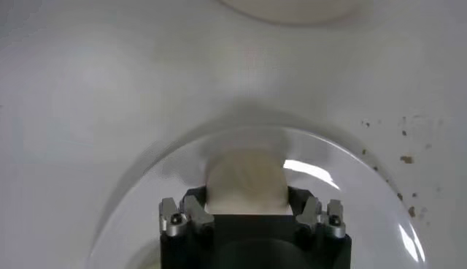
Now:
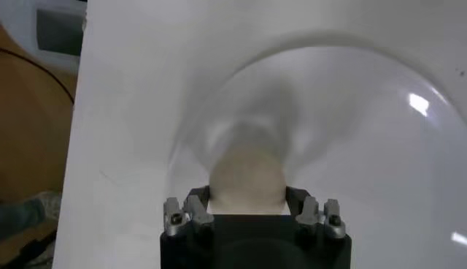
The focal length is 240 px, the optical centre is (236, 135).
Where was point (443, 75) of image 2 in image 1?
[353, 127]
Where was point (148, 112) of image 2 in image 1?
[58, 228]
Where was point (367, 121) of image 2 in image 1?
hidden
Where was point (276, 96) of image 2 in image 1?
[196, 183]
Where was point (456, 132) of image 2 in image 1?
[379, 181]
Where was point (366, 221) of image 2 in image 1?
out of view
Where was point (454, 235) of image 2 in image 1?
out of view
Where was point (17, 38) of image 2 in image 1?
out of view
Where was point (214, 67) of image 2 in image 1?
[128, 163]
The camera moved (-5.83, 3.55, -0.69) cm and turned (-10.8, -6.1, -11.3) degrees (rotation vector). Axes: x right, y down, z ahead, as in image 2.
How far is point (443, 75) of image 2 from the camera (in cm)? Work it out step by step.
In image 1: (353, 127)
Lens distortion: small
With the camera's turn undone = (353, 127) rotated by (10.8, 6.1, 11.3) degrees = (392, 107)
Parallax in x = 392 − 443 = -51 px
Pixels from centre = 392 − 236 = 156 px
Depth = (focal length × move right − pixels from centre × move ahead) / parallax = (240 × (-5.83) − 156 × (-0.69)) / (-51) = (-1399.2 − (-107.64)) / (-51) = -1291.56 / (-51) = 25.3 cm
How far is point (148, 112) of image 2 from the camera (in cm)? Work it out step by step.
In image 1: (58, 228)
Lens distortion: small
With the camera's turn undone = (58, 228) rotated by (10.8, 6.1, 11.3) degrees = (92, 145)
Parallax in x = 92 − 148 = -56 px
Pixels from centre = 92 − 236 = -144 px
Depth = (focal length × move right − pixels from centre × move ahead) / parallax = (240 × (-5.83) − (-144) × (-0.69)) / (-56) = (-1399.2 − 99.36) / (-56) = -1498.56 / (-56) = 26.8 cm
